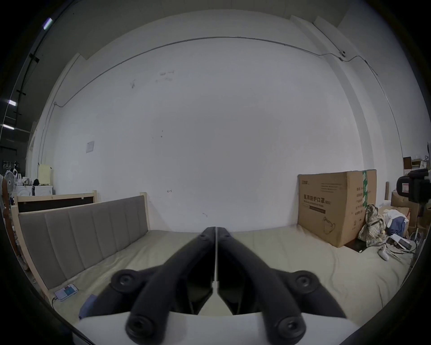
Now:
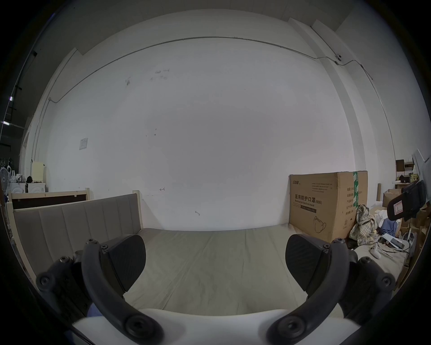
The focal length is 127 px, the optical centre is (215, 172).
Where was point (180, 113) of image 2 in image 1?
[186, 114]
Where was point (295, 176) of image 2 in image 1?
[303, 176]
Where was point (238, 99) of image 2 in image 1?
[243, 99]
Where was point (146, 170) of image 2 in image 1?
[153, 172]
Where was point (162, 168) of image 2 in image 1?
[169, 170]
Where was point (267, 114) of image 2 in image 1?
[274, 113]
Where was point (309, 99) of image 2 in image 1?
[315, 97]
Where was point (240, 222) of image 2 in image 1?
[248, 223]
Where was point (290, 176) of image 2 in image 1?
[299, 176]
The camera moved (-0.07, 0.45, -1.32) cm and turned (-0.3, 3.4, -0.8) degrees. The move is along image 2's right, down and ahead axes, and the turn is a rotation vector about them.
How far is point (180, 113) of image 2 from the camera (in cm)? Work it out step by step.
Match in image 1: (186, 114)
Lens distortion: too large to triangulate
Depth by eye ≈ 117.6 cm
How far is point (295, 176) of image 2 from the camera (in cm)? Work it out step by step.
Match in image 1: (303, 176)
Lens distortion: too large to triangulate
Depth by eye ≈ 107.1 cm
